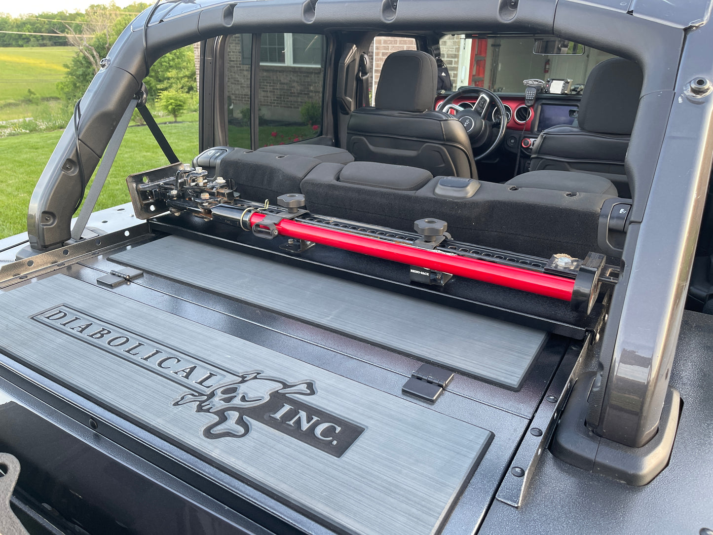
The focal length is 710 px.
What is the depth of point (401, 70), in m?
2.52
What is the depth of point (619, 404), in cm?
115.1
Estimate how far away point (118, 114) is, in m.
1.91
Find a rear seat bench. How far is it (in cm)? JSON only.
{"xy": [428, 197], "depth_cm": 173.0}
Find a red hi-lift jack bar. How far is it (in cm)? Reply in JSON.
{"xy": [348, 240], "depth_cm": 167.1}
